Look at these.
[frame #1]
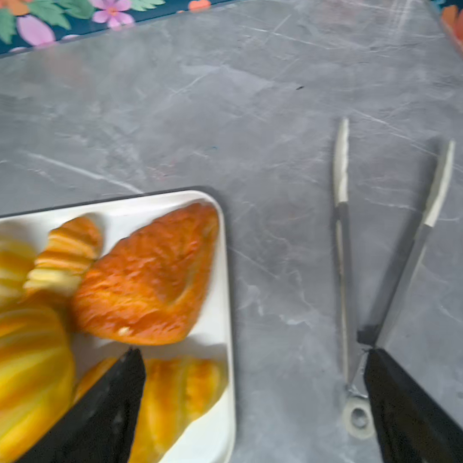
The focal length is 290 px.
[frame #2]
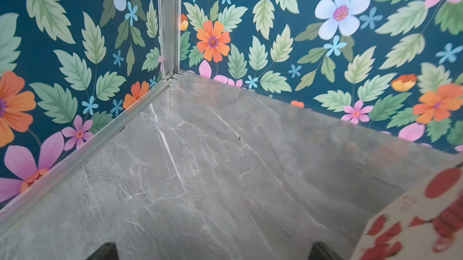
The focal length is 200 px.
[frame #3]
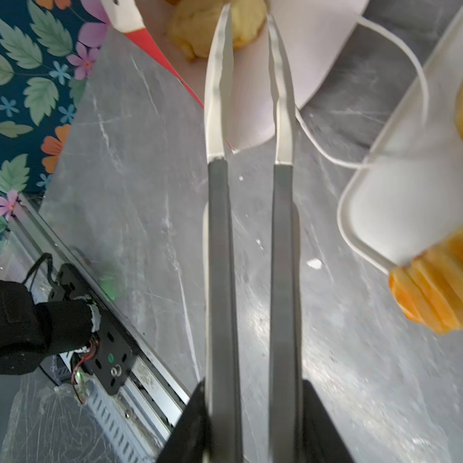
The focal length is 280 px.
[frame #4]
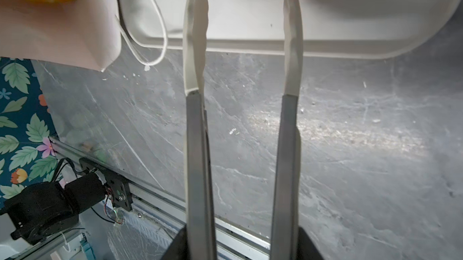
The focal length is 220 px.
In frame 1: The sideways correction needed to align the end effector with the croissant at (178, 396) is 0.05 metres left.
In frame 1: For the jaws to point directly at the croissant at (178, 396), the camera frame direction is down.
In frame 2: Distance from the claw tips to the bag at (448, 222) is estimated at 0.18 metres.
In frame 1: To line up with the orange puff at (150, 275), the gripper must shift left.
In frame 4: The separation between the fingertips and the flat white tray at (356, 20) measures 0.14 metres.
